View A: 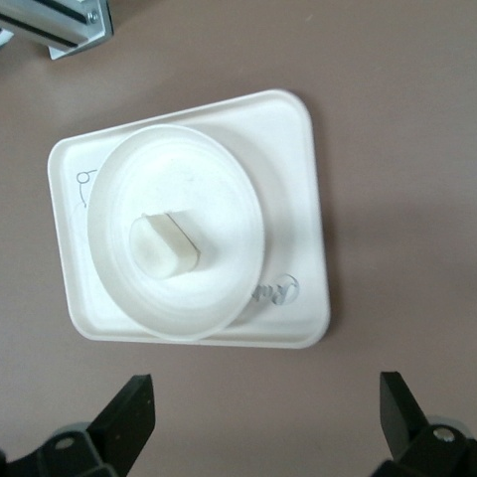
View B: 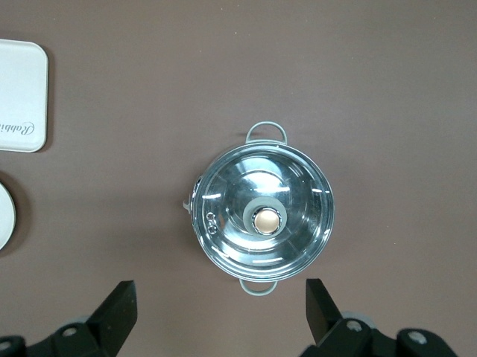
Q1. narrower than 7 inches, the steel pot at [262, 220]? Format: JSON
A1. {"value": false}

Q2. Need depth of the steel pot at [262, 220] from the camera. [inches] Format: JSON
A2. {"value_in": 17.4}

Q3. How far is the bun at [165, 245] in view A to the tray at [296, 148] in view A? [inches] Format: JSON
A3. {"value_in": 5.6}

